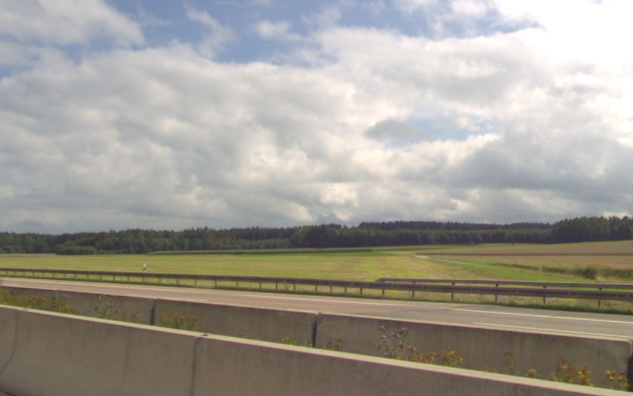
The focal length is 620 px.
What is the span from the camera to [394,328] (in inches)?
528

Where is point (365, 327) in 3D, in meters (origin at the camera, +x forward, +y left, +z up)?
(13.72, -1.11, -2.81)

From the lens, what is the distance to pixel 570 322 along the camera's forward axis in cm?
1578

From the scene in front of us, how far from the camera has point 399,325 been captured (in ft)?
46.4

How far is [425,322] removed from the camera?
15299 millimetres

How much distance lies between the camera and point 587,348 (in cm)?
1028

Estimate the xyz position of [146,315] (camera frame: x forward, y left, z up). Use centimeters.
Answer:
(959, 253, -174)

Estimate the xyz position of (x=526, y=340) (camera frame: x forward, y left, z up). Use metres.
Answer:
(11.00, -3.88, -2.55)

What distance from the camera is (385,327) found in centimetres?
1361

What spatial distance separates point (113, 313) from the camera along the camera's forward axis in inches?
395

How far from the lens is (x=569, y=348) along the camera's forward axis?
10.3 m

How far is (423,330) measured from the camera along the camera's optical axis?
13023 millimetres

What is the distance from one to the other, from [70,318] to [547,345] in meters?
8.12
